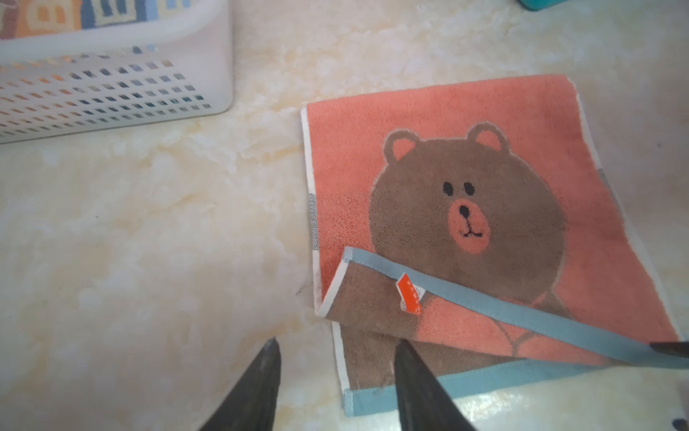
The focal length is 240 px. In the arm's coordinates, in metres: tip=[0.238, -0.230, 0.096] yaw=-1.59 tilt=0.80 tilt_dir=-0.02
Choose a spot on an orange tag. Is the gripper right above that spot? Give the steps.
Orange tag: at (405, 288)
Going straight down, the gripper lands at: (334, 330)
Offset right in the image ~ 0.047 m
Offset up in the image ~ 0.027 m
Image right, in the arm's axes = (cos(yaw), sin(yaw)) = (cos(-1.59), sin(-1.59)) = (-0.019, -1.000)
Image up, in the arm's axes = (-sin(yaw), cos(yaw)) = (1.000, -0.019)
Move = offset right * image right + offset up * image up = 0.047 * (-0.019, -1.000) + 0.027 * (1.000, -0.019) = (0.026, -0.048) m
New position = tip + move = (0.238, -0.230) + (0.026, -0.048) = (0.264, -0.278) m
Length of the move = sqrt(0.026**2 + (-0.048)**2) = 0.055 m
Lined up (within 0.02 m)? 0.055 >= 0.02, so no
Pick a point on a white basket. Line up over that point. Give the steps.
White basket: at (142, 72)
Going straight down, the gripper lands at: (334, 330)
Offset right in the image ~ -0.136 m
Offset up in the image ~ 0.164 m
Image right, in the arm's axes = (cos(yaw), sin(yaw)) = (cos(-1.59), sin(-1.59)) = (-0.019, -1.000)
Image up, in the arm's axes = (-sin(yaw), cos(yaw)) = (1.000, -0.019)
Move = offset right * image right + offset up * image up = -0.136 * (-0.019, -1.000) + 0.164 * (1.000, -0.019) = (0.167, 0.133) m
New position = tip + move = (0.238, -0.230) + (0.167, 0.133) = (0.405, -0.097) m
Length of the move = sqrt(0.167**2 + 0.133**2) = 0.213 m
Lined up before moving (within 0.02 m)? 0.213 >= 0.02, so no
